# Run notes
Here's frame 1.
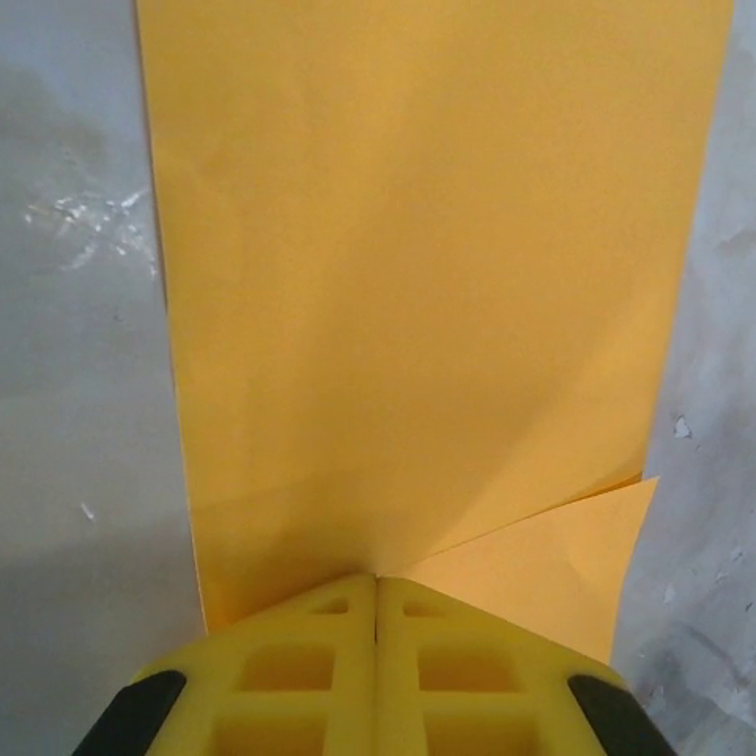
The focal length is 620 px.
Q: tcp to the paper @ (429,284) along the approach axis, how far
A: 1.4 cm
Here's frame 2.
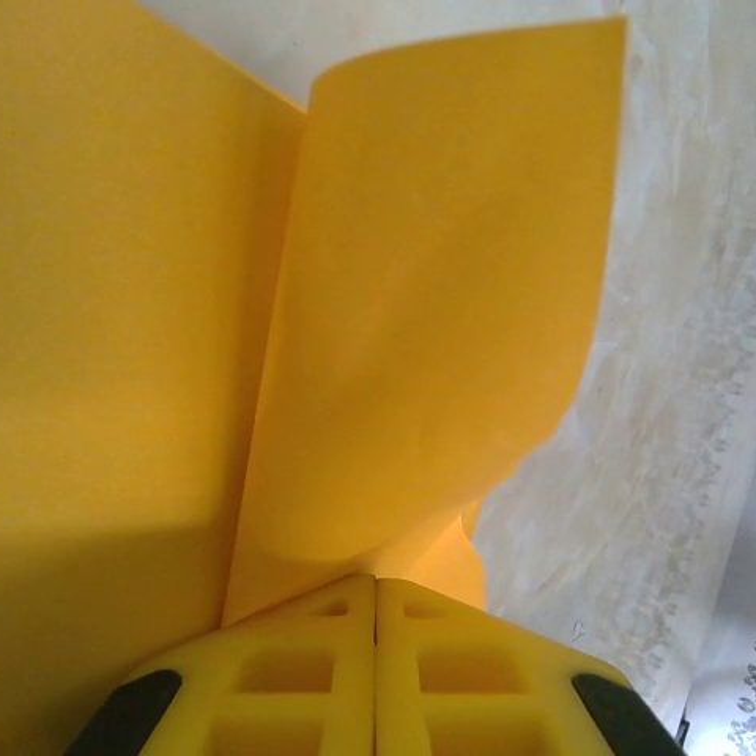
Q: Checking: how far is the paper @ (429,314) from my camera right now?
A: 7.1 cm
